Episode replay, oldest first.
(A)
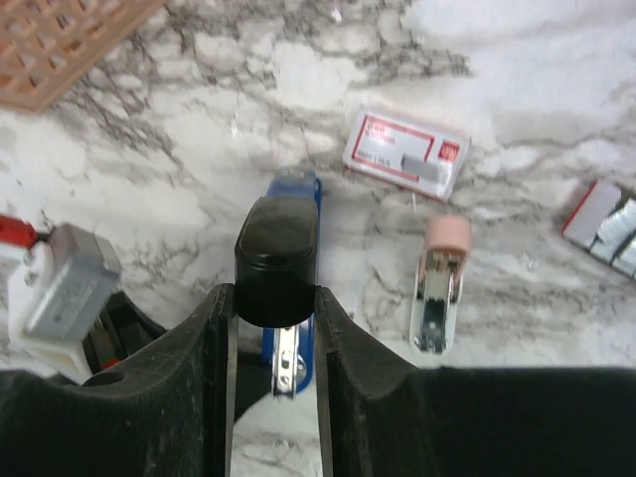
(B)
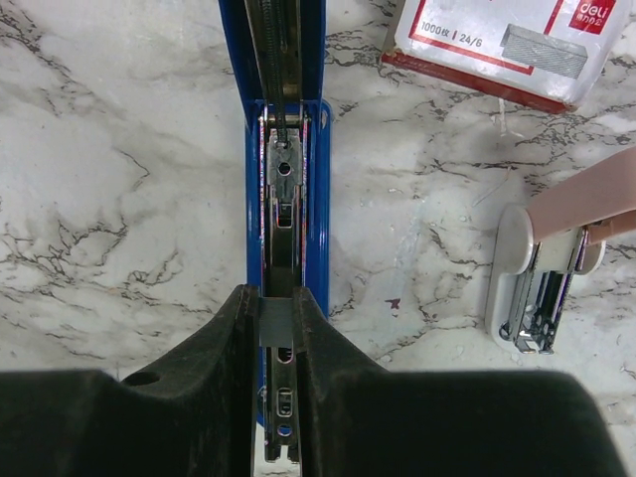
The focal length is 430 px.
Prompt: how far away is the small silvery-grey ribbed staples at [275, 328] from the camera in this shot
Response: ~147 millimeters

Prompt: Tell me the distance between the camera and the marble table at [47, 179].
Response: ~173 millimeters

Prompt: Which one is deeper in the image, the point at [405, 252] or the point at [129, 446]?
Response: the point at [405, 252]

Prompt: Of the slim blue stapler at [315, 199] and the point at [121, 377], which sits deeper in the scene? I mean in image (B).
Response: the point at [121, 377]

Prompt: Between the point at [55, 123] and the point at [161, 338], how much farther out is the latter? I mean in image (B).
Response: ~31 millimeters

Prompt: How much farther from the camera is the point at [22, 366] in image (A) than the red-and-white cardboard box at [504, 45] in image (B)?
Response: 228 millimeters

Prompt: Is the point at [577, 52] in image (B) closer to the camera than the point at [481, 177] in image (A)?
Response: yes

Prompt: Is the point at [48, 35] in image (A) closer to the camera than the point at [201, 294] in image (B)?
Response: no

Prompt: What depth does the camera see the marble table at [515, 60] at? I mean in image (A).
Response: ~254 millimeters

